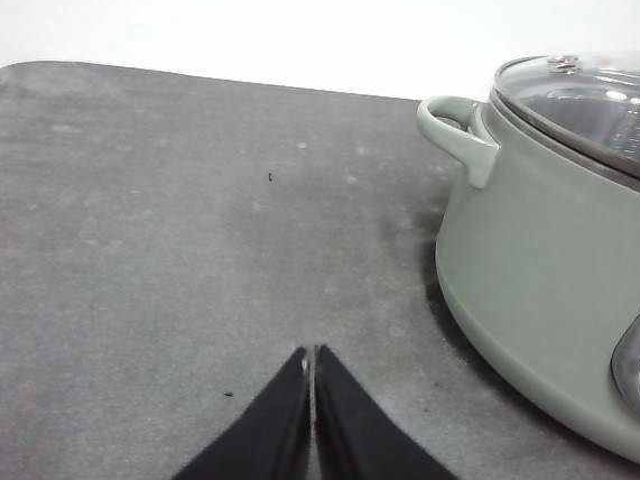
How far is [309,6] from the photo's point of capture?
25.81 inches

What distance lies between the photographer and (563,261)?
219mm

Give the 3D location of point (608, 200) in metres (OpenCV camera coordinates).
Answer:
(0.112, -0.015, 0.199)

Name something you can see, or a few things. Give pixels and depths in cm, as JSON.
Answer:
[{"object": "steamer", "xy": [540, 249], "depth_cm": 22.8}]

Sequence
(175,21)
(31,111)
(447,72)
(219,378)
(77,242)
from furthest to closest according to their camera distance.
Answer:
(447,72) → (175,21) → (31,111) → (77,242) → (219,378)

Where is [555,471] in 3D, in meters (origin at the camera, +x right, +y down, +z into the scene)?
(0.110, 0.109, 0.241)

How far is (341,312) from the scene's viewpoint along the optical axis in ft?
1.05

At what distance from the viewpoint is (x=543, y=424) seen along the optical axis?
26.4 centimetres

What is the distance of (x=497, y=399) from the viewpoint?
0.27 m

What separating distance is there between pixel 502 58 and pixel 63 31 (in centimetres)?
58.5

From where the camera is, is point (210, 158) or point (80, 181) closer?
point (80, 181)

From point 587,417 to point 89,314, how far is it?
0.26 meters

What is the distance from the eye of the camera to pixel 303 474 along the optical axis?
0.09m

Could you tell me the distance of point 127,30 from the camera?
66.7 cm

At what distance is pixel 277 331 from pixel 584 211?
174 mm

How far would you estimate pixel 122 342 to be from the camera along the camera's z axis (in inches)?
10.97

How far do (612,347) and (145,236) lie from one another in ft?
0.97

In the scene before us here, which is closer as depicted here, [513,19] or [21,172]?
[21,172]
